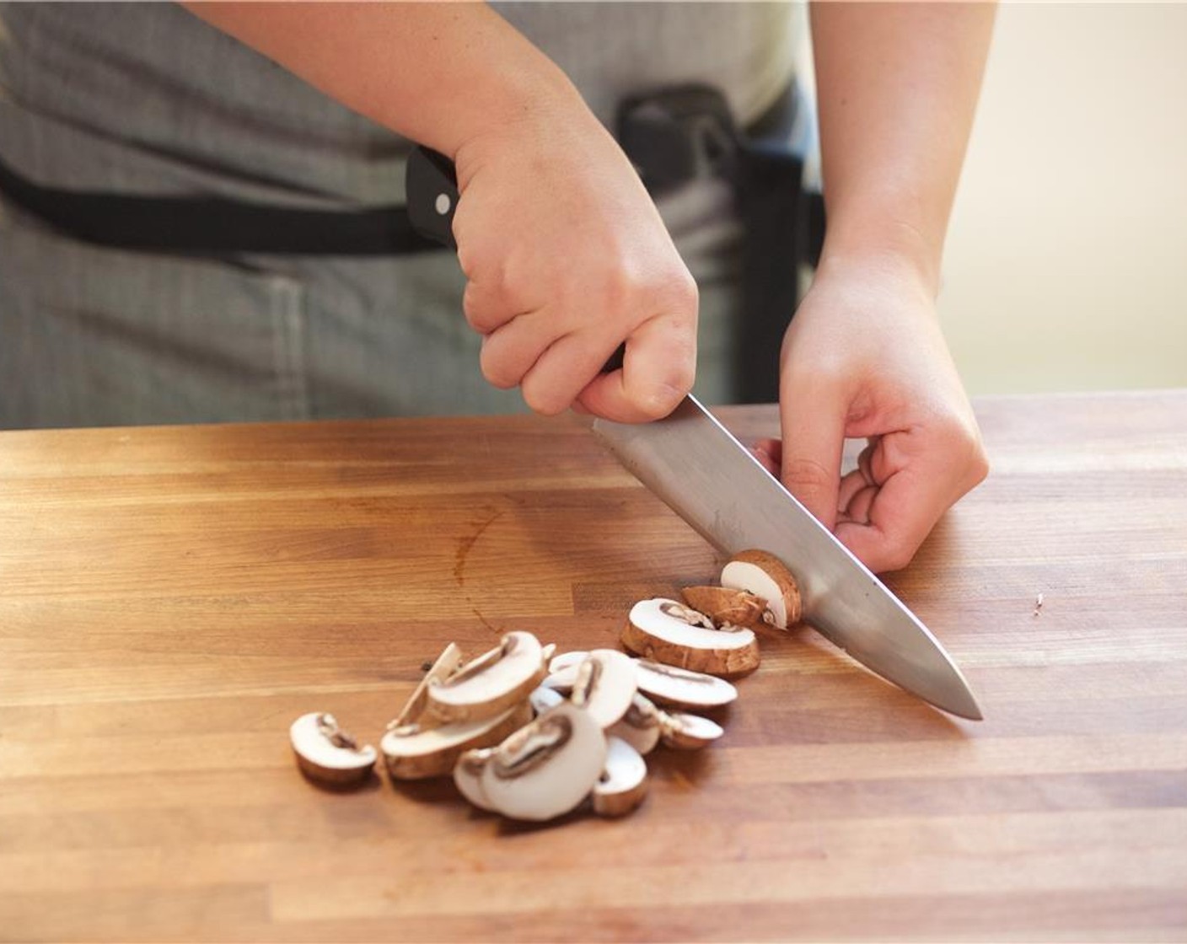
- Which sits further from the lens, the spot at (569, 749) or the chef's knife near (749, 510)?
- The chef's knife near (749, 510)
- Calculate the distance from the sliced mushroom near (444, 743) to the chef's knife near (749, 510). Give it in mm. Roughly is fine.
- 174 millimeters
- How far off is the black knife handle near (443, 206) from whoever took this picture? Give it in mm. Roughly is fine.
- 916 millimeters
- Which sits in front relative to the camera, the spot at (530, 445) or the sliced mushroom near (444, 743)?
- The sliced mushroom near (444, 743)
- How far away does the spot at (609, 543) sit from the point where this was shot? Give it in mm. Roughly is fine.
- 897 millimeters
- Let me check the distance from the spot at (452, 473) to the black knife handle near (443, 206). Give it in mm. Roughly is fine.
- 116 millimeters
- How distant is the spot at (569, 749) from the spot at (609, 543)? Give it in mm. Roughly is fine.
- 170 millimeters
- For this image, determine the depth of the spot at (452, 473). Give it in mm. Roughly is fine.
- 944 millimeters
